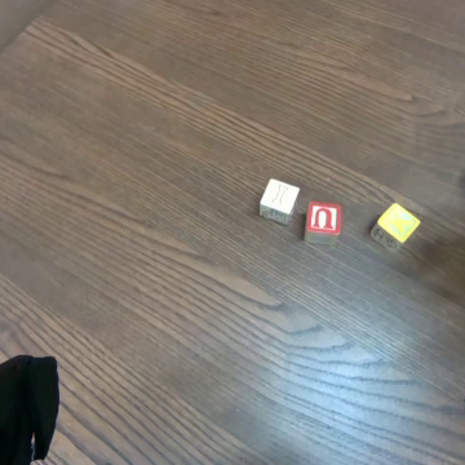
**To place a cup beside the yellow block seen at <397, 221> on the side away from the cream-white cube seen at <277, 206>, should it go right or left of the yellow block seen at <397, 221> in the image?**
right

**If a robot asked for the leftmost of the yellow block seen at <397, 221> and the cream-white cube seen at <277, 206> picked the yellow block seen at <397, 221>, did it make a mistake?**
yes

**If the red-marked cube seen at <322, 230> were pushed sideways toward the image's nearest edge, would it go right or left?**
right

